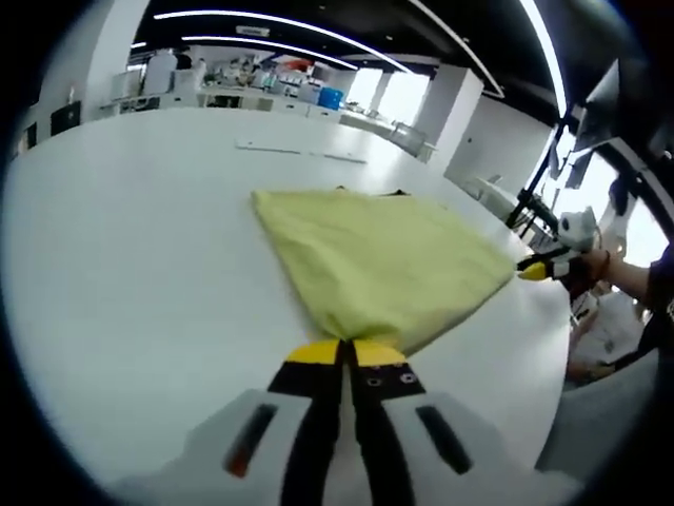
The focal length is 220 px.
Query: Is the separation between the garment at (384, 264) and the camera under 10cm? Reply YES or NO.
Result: NO
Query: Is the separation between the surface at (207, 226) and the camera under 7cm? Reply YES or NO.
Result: NO
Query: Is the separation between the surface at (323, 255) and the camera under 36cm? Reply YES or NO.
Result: YES
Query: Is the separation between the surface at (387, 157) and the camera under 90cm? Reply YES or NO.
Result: YES
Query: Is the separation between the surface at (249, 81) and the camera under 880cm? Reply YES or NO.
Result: YES
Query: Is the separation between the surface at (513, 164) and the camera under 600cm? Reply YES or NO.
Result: YES
